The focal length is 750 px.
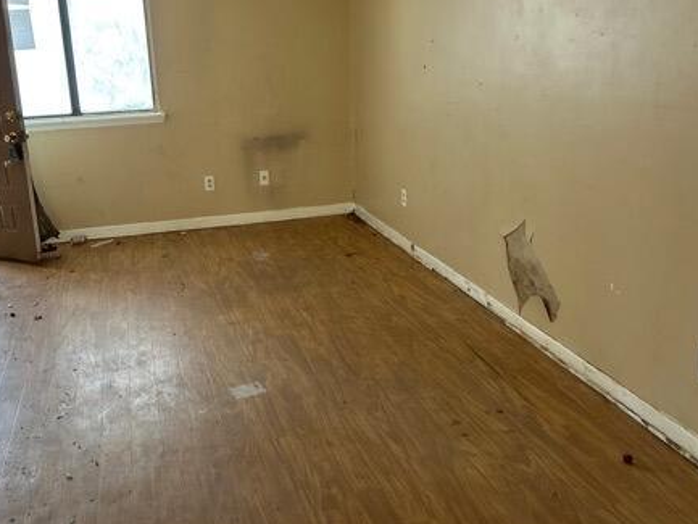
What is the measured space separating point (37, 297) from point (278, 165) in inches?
83.7

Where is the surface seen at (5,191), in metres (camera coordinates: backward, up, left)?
(-4.65, 0.46, 2.21)

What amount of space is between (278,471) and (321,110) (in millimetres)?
3620

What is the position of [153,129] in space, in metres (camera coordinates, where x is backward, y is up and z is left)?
(-5.25, 0.95, 1.40)

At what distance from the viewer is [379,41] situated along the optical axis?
4.97 meters

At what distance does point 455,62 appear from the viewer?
3961mm

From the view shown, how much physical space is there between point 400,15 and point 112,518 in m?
3.45

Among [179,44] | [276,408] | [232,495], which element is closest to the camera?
[232,495]

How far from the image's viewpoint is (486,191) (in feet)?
12.5

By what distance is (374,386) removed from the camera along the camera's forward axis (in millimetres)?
3094

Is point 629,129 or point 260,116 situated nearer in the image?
point 629,129

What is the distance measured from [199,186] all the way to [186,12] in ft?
4.04

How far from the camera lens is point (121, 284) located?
4.38 meters

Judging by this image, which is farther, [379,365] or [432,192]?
[432,192]

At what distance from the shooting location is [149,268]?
4.68 m

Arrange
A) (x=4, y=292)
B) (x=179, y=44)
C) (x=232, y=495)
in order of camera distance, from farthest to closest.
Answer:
(x=179, y=44)
(x=4, y=292)
(x=232, y=495)

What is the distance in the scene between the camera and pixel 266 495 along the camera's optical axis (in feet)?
7.75

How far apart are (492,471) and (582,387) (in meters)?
0.76

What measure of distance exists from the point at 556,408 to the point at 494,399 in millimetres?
235

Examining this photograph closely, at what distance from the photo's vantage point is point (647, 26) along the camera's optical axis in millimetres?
2584

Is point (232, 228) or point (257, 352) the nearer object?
point (257, 352)

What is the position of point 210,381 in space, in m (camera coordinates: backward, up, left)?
(-3.15, -0.51, 0.59)

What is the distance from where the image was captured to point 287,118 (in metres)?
5.54
